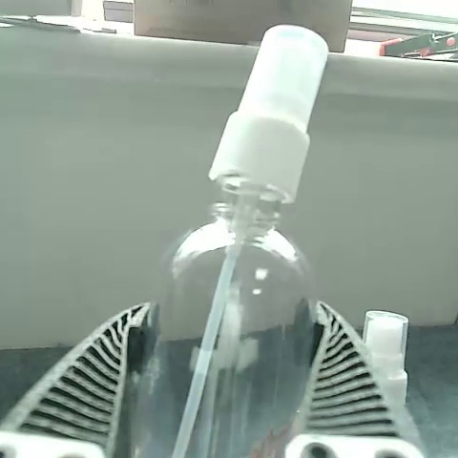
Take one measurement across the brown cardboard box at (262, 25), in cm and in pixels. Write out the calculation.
Physical size ≈ 17.6 cm
Edges: (135, 25), (347, 25)
Apparent size = 347 - 135 = 212 px
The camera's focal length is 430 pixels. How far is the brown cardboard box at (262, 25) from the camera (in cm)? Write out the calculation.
Depth = focal length × physical size / apparent size = 430 × 17.6 / 212 = 35.7 cm
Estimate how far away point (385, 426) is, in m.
0.095
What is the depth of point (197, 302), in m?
0.123
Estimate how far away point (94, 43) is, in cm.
32.1
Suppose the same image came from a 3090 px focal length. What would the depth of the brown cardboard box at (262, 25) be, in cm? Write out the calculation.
Depth = focal length × physical size / apparent size = 3090 × 17.6 / 212 = 256.5 cm
